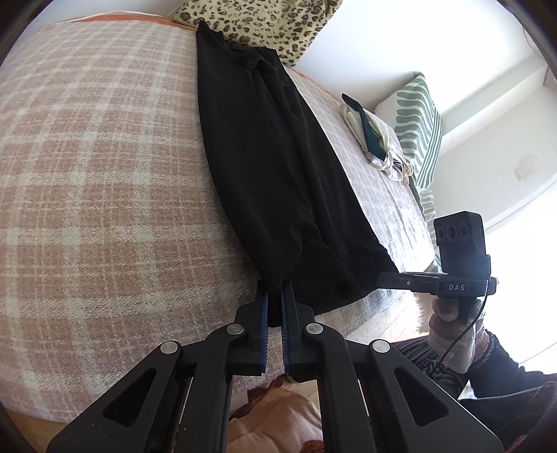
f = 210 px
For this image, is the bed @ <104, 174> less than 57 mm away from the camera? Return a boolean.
false
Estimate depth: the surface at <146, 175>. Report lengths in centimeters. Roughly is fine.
12 cm
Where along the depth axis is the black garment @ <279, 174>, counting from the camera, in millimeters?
191 mm
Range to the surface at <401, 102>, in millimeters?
713 mm
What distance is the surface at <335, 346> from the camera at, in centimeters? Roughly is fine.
6 cm
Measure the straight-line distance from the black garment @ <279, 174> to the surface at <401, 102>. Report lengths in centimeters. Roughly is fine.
93 cm
